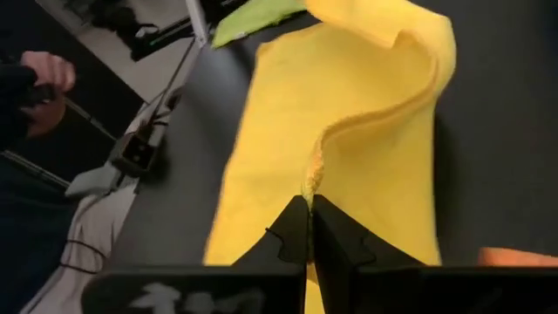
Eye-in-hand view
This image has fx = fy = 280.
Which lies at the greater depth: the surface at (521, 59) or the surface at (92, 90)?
the surface at (92, 90)
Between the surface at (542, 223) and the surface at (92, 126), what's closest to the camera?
the surface at (542, 223)
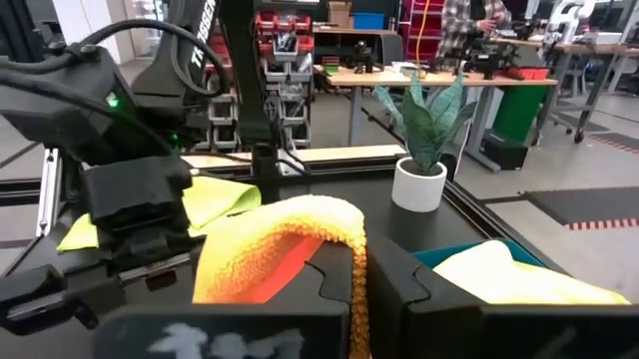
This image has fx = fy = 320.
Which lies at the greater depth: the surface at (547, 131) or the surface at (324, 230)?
the surface at (547, 131)
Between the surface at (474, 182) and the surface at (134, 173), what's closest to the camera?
the surface at (134, 173)
